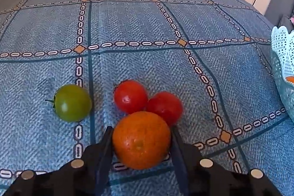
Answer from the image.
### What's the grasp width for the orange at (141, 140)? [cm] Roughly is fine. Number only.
4

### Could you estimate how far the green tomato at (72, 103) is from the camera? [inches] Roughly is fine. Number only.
5

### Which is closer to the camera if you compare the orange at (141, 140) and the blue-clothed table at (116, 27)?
orange

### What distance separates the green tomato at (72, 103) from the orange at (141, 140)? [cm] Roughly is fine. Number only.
6

